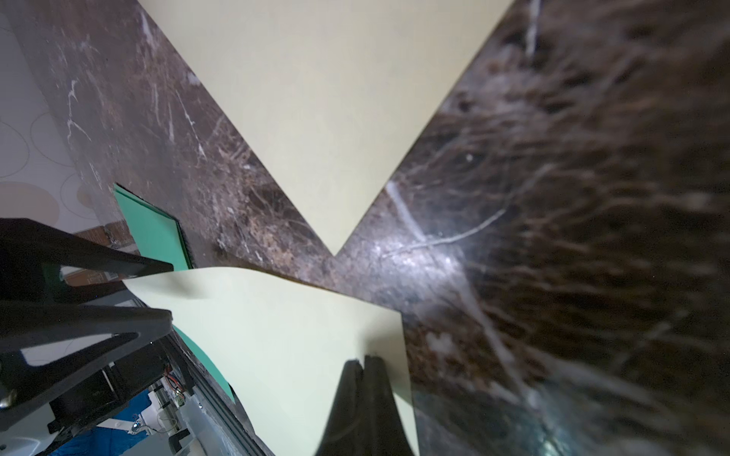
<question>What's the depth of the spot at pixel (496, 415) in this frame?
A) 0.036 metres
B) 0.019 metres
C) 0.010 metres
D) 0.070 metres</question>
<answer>D) 0.070 metres</answer>
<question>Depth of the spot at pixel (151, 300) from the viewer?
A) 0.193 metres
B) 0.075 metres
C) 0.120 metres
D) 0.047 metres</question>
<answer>A) 0.193 metres</answer>
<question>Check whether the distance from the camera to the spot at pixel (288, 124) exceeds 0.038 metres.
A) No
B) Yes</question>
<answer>B) Yes</answer>
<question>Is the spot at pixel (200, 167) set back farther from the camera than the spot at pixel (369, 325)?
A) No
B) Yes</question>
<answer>B) Yes</answer>
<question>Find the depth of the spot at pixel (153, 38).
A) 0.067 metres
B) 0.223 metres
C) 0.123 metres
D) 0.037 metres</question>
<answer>C) 0.123 metres</answer>
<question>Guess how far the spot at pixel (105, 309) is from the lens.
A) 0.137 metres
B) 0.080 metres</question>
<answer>A) 0.137 metres</answer>
